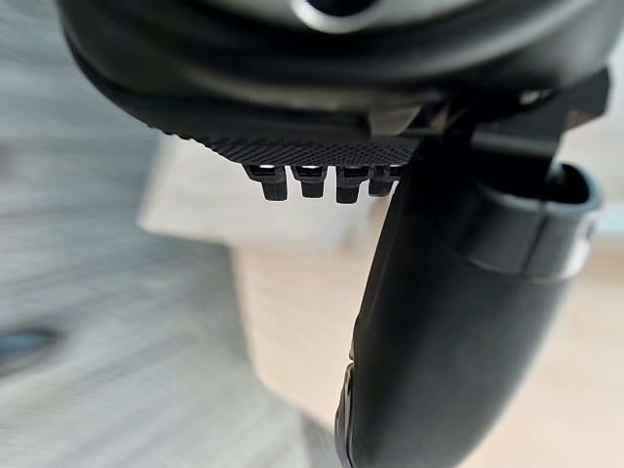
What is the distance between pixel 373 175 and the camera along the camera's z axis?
0.12 metres

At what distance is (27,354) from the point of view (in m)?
0.48

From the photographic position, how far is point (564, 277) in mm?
45

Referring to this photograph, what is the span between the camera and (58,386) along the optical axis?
0.52 metres

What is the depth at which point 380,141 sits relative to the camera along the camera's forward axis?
0.06 m

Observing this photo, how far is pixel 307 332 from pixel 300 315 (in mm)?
37

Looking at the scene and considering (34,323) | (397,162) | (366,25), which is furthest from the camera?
(34,323)

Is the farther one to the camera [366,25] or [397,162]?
[397,162]

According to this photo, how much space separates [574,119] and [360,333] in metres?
0.05

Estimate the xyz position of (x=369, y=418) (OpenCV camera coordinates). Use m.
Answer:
(0.009, 0.036, 0.062)

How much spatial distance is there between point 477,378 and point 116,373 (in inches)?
29.20

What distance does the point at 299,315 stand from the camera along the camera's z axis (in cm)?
57.2

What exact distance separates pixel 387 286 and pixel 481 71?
37 mm

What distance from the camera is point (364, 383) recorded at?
0.06 meters

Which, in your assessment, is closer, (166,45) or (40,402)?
(166,45)

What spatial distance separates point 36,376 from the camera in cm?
49.6

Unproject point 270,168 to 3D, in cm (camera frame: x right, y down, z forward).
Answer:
(-2.1, -3.0, 11.1)

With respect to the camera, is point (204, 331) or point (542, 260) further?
point (204, 331)

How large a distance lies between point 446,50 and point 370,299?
0.04 meters

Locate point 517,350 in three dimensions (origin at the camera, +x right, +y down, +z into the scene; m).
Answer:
(0.032, 0.017, 0.050)

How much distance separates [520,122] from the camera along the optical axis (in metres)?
0.05

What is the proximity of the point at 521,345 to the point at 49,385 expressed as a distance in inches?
28.94

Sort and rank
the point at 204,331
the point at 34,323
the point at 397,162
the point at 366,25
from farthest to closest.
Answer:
the point at 204,331 → the point at 34,323 → the point at 397,162 → the point at 366,25
